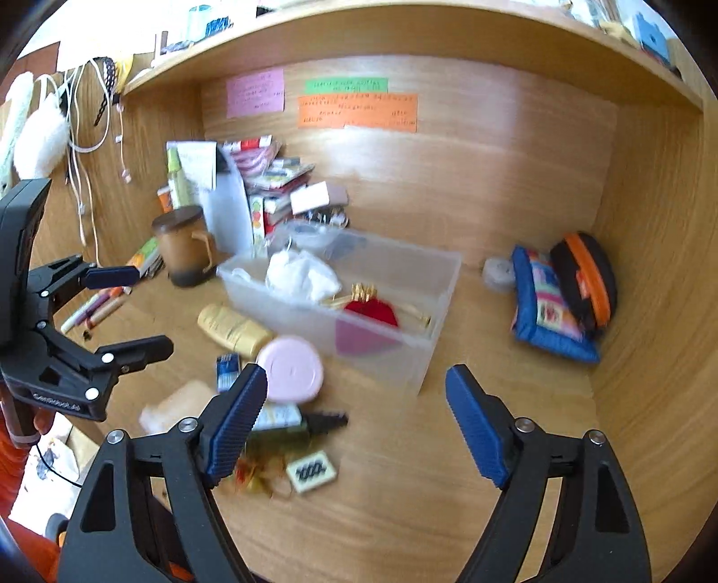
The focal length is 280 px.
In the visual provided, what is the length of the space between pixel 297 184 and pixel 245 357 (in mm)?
304

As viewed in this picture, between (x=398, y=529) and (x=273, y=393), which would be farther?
(x=273, y=393)

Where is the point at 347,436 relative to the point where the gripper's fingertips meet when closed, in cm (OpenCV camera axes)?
(-0.8, 8.6, 9.6)

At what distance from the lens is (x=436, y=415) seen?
0.241 meters

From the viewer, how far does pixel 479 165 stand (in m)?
0.355

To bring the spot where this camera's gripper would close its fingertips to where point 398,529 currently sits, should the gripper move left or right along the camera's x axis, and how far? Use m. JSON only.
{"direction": "right", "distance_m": 0.032}

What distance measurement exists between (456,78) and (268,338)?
1.419 feet

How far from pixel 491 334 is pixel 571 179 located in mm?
273

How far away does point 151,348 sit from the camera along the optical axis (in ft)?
0.442

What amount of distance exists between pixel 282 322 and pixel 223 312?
0.086m

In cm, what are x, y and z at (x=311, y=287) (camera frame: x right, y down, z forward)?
(-5.5, -1.4, 35.3)

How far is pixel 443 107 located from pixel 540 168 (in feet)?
0.556

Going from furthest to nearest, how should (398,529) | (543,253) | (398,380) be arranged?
(543,253) → (398,380) → (398,529)

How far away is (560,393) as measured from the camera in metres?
0.243

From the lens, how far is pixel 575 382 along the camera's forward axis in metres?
0.251

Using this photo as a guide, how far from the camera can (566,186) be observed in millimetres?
303

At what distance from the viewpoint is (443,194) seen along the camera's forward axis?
405mm

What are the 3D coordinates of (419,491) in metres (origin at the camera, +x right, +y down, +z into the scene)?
(0.053, 0.157, 0.181)

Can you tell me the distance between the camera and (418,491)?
7.14 inches

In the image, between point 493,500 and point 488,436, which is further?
point 493,500

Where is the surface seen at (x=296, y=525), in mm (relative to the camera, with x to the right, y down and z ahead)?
(-45, 175, 157)

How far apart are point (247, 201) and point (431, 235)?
314mm

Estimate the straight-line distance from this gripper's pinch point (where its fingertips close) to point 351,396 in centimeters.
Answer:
14.3

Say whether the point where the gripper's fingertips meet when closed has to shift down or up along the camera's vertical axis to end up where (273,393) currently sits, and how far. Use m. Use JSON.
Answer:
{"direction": "down", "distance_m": 0.043}

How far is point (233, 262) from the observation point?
31.8 cm

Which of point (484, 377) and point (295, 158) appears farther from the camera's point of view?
point (295, 158)

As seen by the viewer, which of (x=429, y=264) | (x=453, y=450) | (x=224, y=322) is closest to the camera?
(x=453, y=450)
